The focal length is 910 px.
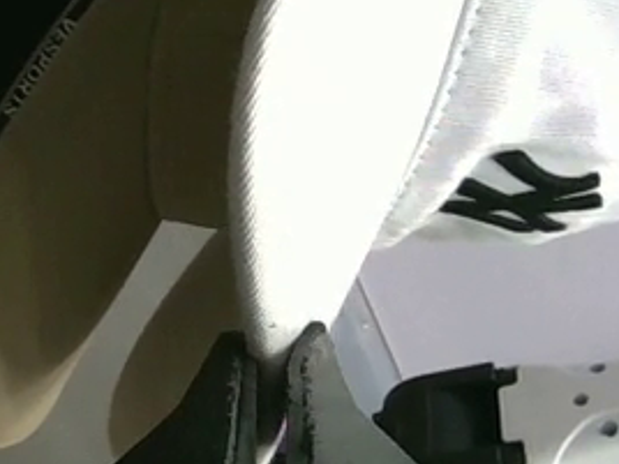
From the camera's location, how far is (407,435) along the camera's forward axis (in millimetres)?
438

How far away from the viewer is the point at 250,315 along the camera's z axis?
0.132 m

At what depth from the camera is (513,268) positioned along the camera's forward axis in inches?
30.21

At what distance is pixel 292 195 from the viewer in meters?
0.133

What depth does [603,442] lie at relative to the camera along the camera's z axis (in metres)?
0.405

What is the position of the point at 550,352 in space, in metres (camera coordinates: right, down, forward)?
(0.213, 0.107, 0.810)

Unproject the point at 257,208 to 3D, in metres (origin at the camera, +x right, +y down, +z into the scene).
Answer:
(-0.007, -0.003, 0.128)

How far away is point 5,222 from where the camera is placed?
0.162m

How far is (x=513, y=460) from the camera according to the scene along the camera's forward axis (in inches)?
16.28

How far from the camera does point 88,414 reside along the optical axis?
1.235 feet

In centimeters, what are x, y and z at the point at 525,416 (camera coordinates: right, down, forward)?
(10.1, 8.7, 42.7)

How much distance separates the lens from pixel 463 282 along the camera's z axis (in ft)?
2.568
